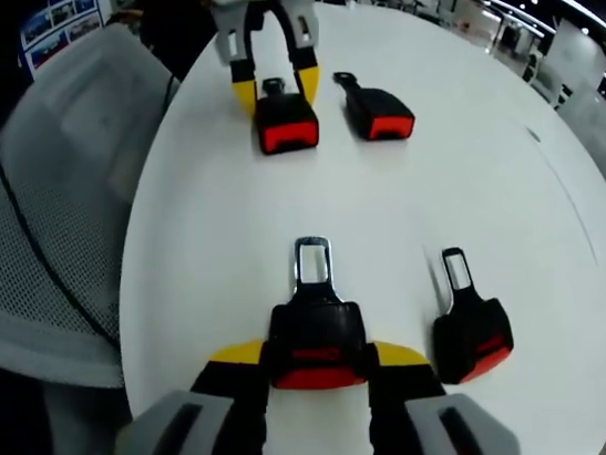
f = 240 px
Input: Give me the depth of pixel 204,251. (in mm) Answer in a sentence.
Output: Relative to the camera, pixel 204,251 sits at a depth of 152 millimeters.
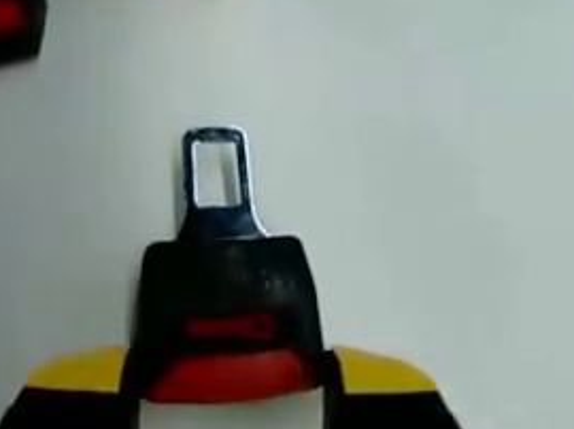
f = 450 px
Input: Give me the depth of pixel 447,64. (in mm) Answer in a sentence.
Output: Relative to the camera, pixel 447,64 sits at a depth of 199 millimeters.
